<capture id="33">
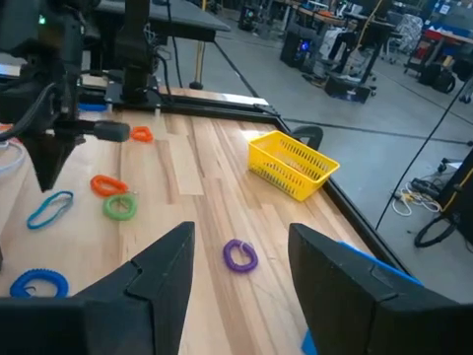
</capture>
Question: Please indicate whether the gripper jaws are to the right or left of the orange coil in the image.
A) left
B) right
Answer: B)

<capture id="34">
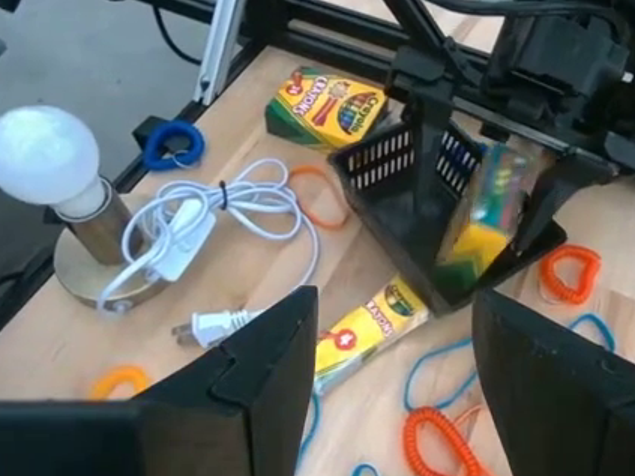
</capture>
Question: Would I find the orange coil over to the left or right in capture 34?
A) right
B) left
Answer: A)

